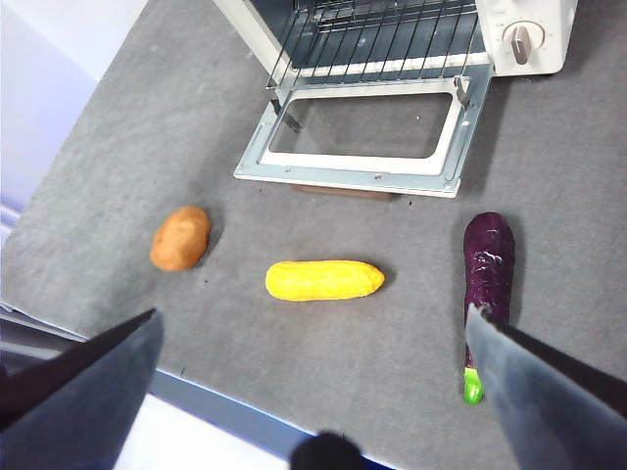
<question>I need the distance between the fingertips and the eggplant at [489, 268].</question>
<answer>28.7 cm</answer>
